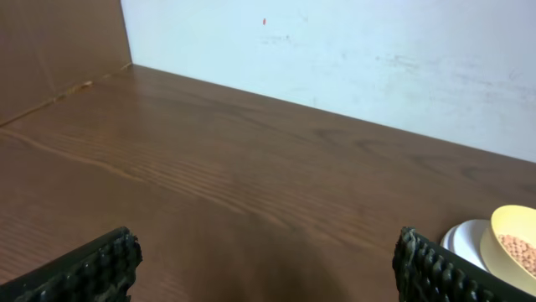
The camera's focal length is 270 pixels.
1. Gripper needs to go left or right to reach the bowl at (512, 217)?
Right.
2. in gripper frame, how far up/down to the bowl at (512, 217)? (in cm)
14.8 centimeters down.
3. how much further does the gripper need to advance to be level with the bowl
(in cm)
19.2 centimeters.
